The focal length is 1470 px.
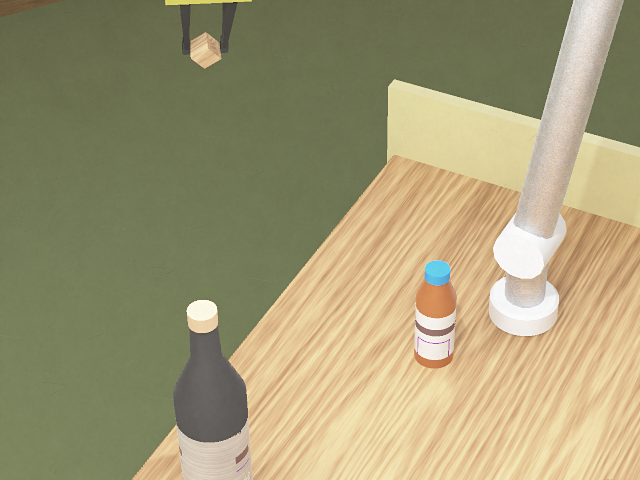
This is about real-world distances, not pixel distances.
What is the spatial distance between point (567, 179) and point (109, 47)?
231.4 centimetres

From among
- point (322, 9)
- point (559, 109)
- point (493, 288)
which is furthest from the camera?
point (322, 9)

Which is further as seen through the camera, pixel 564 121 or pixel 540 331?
pixel 540 331

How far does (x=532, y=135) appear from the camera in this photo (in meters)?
1.989

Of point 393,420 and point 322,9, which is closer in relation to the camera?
point 393,420

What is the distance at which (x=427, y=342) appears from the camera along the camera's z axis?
177.0 cm

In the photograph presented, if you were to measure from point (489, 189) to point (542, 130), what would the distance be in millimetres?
413

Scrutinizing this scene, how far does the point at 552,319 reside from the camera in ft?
6.015

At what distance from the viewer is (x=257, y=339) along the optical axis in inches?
72.46

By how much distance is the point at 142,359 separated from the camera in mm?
2930

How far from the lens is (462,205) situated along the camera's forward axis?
2.037 m

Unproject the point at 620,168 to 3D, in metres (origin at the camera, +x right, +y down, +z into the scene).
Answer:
(0.400, -0.095, 1.951)

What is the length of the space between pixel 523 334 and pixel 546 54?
2034 mm

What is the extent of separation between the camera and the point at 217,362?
58.01 inches

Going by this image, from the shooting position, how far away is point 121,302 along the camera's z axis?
10.039 ft

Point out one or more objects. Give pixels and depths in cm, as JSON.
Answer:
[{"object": "cube", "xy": [205, 50], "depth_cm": 185.5}]

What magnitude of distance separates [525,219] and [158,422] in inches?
49.35

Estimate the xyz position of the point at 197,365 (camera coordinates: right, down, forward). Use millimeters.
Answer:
(-123, 126, 1472)
